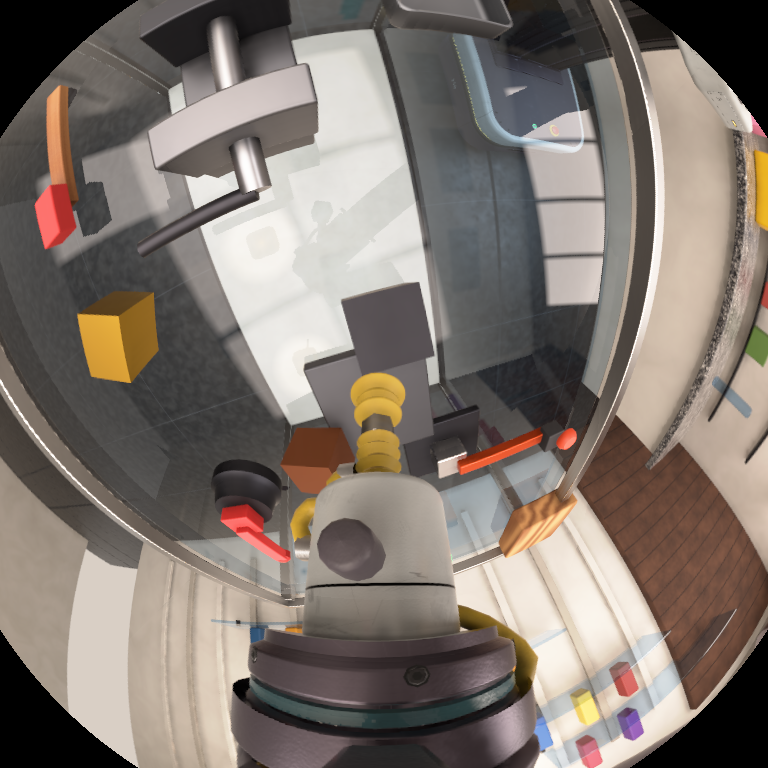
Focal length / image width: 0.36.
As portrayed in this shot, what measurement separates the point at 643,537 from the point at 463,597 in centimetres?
142.5

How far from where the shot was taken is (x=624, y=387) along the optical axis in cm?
29.4

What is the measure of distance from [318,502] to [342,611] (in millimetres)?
33

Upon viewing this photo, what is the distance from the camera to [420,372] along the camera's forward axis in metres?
0.236

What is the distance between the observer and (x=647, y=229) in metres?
0.168

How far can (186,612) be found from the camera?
4.330 ft

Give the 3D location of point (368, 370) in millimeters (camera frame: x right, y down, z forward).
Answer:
(-10, -9, 177)

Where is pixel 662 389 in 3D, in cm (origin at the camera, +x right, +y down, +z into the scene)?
(152.4, 3.0, 95.0)

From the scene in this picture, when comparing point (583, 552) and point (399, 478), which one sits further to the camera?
point (583, 552)

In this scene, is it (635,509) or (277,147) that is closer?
(277,147)

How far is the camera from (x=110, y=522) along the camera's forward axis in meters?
1.626

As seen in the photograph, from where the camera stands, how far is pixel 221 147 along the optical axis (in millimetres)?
76

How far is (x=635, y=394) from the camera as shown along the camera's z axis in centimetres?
117.0

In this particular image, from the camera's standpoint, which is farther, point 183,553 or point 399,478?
point 183,553

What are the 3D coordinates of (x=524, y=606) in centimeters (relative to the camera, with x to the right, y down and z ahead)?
(89.7, 142.1, 118.3)

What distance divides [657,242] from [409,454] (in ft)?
1.276

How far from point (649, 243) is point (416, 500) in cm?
36.0

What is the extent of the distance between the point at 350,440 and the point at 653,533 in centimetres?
244.8

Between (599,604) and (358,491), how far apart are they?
2.211m

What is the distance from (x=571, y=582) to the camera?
3.902 feet

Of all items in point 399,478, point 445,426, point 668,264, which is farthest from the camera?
point 668,264

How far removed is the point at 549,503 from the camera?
0.505m

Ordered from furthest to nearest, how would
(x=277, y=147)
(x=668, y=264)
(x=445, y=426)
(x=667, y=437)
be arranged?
(x=667, y=437), (x=668, y=264), (x=445, y=426), (x=277, y=147)
